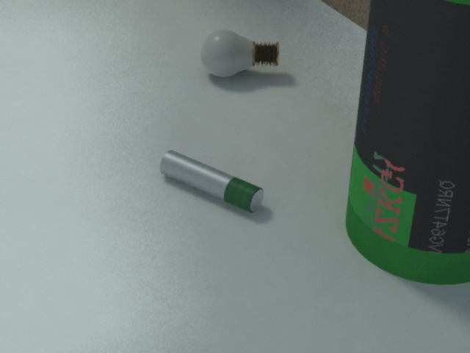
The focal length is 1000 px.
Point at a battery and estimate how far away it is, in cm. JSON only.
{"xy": [211, 181], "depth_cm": 39.1}
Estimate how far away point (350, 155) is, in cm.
42.2
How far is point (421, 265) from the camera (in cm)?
35.5
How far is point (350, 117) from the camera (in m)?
0.45
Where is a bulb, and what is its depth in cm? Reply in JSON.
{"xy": [234, 53], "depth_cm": 45.8}
